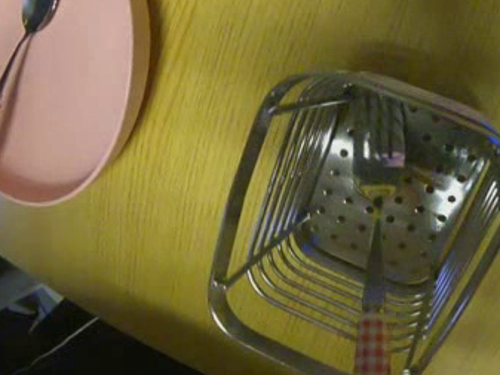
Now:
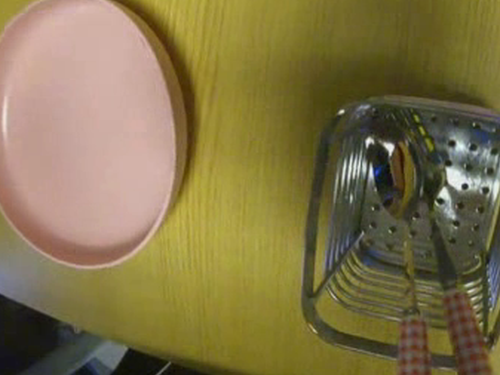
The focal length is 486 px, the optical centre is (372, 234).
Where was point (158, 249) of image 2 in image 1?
[97, 196]
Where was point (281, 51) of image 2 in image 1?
[264, 9]
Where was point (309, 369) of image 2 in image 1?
[228, 352]
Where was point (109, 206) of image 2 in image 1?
[57, 142]
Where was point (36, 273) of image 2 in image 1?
out of view
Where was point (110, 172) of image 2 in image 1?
[64, 113]
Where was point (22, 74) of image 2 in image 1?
out of view
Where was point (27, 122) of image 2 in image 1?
out of view
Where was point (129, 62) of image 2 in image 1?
out of view
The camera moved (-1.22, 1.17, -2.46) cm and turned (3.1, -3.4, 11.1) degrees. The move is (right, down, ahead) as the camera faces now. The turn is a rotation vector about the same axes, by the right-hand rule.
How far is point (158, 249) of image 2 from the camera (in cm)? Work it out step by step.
Match in image 1: (97, 196)
Lens distortion: too large to triangulate
Depth by eye ≈ 30.4 cm
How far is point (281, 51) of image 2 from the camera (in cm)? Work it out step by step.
Match in image 1: (264, 9)
Lens distortion: too large to triangulate
Depth by eye ≈ 24.1 cm
